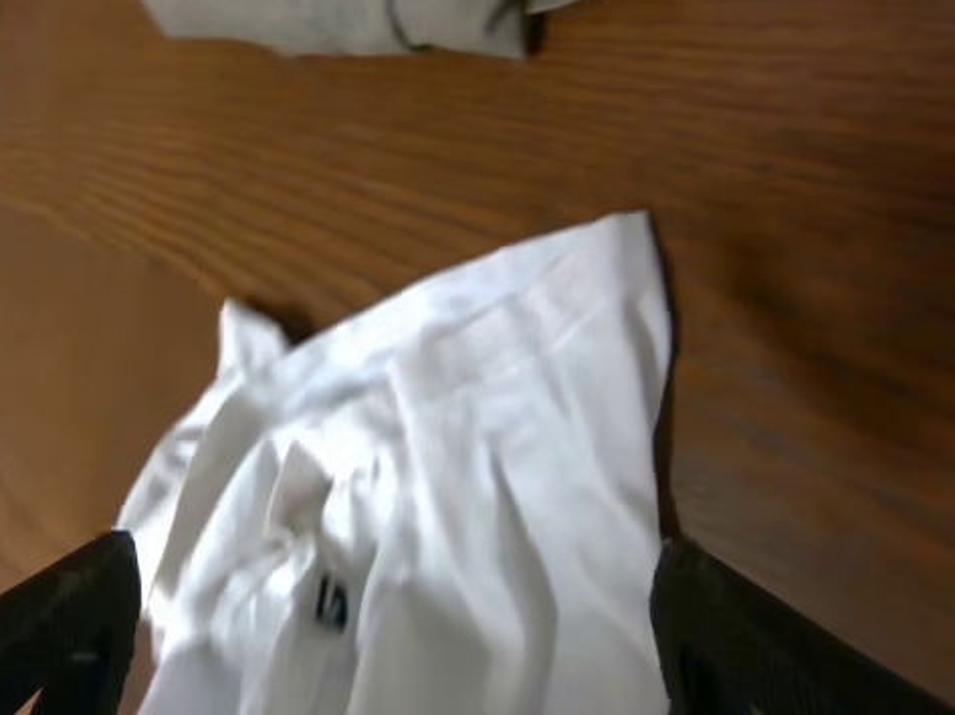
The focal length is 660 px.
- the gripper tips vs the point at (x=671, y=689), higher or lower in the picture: higher
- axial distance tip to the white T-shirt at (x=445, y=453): 12.0 cm
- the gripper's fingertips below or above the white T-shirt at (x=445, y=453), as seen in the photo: below
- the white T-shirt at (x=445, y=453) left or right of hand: right
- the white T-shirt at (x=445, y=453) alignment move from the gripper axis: 1.6 cm right, 5.6 cm down
